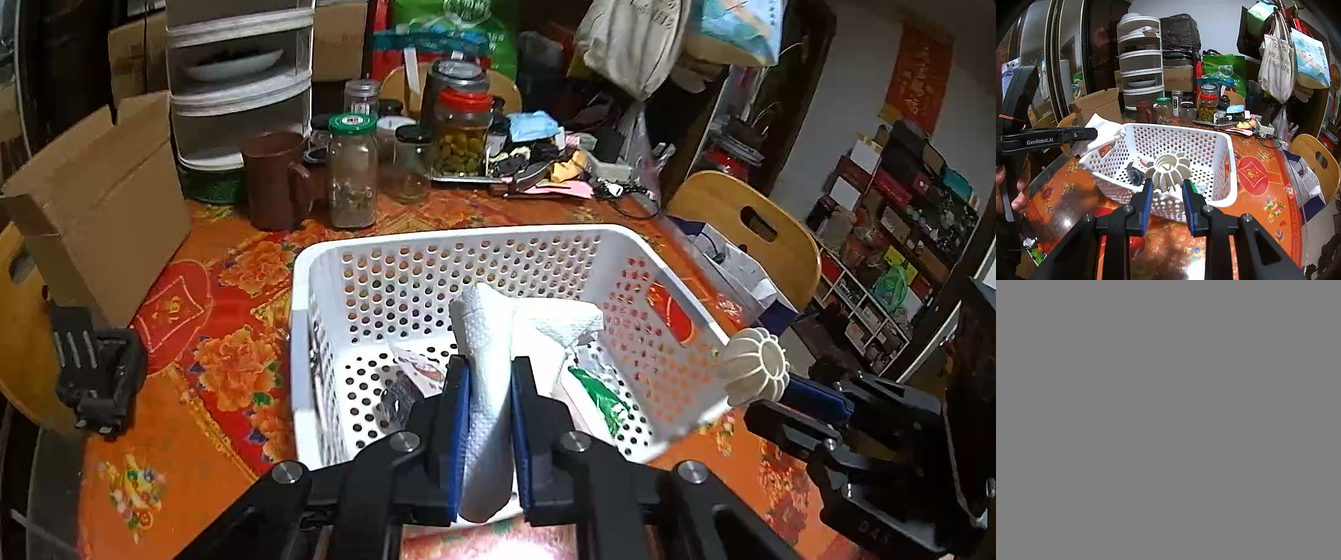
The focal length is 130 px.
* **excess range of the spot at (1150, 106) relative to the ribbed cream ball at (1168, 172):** 471 millimetres
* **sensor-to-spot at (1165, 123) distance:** 581 millimetres
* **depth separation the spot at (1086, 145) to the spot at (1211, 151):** 167 millimetres
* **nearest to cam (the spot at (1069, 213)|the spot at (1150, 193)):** the spot at (1150, 193)
